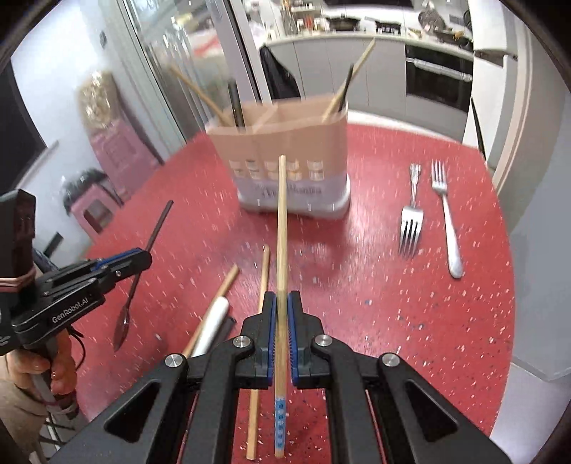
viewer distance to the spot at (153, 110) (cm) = 86.3
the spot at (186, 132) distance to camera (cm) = 100.5
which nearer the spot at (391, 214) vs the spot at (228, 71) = spot at (391, 214)
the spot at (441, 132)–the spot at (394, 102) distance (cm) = 44.9
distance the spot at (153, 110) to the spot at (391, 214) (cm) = 121.4
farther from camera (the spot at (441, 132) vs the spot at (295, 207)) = spot at (441, 132)
